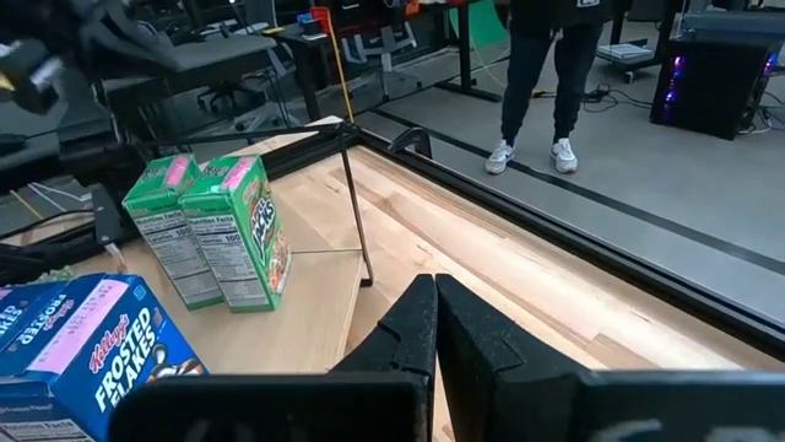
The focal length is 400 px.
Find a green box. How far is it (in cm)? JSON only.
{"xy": [151, 203], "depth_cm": 30.5}
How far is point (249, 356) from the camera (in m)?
0.321
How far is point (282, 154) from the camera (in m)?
0.717
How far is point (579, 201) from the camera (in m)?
1.901
